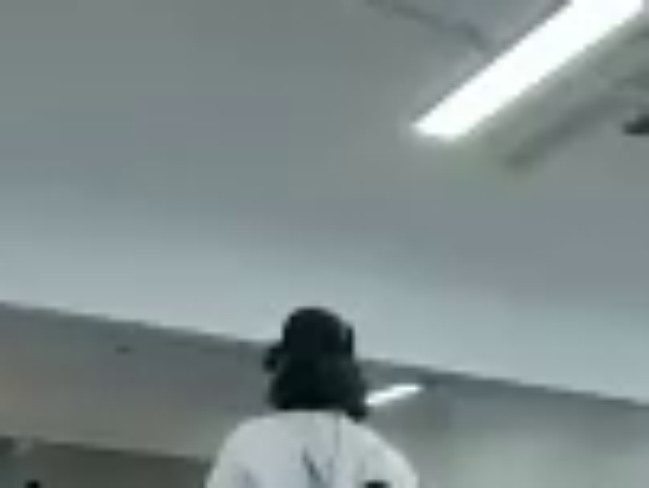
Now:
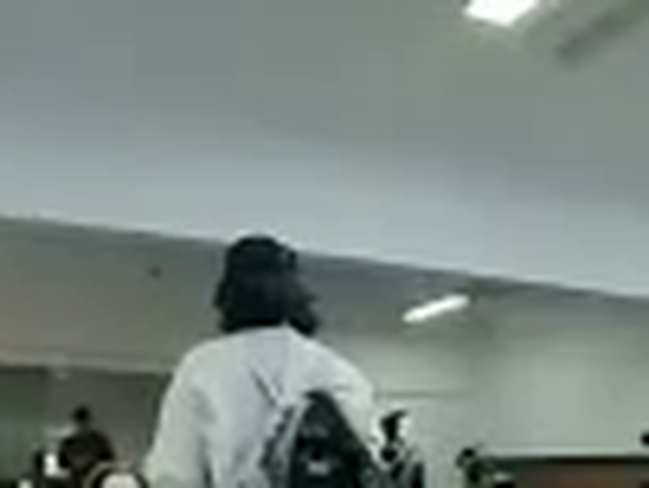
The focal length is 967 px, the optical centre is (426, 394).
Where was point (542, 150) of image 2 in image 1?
[490, 252]
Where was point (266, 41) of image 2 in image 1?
[232, 142]
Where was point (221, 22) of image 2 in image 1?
[190, 123]
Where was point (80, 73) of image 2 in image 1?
[55, 166]
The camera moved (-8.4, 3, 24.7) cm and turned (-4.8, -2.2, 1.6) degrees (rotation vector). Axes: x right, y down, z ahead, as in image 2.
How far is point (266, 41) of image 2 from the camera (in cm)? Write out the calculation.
In image 1: (232, 142)
Lens distortion: too large to triangulate
Estimated depth ≈ 425.6 cm
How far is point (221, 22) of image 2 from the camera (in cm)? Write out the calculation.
In image 1: (190, 123)
Lens distortion: too large to triangulate
Estimated depth ≈ 417.9 cm
